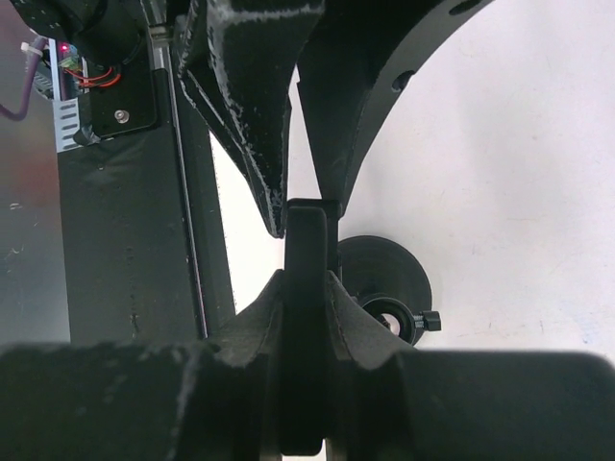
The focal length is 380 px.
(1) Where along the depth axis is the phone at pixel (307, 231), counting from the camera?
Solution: 5 in.
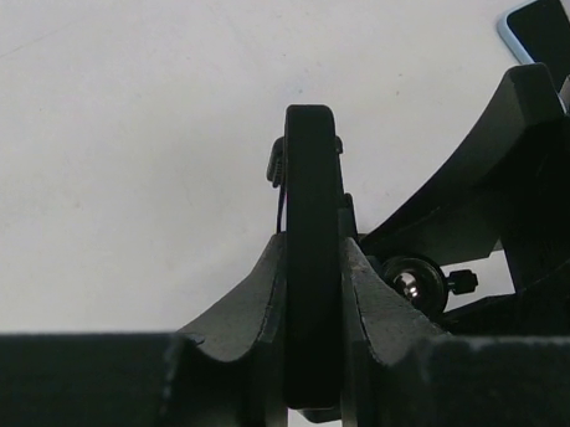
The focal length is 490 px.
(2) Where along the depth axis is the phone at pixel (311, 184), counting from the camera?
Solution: 5 in.
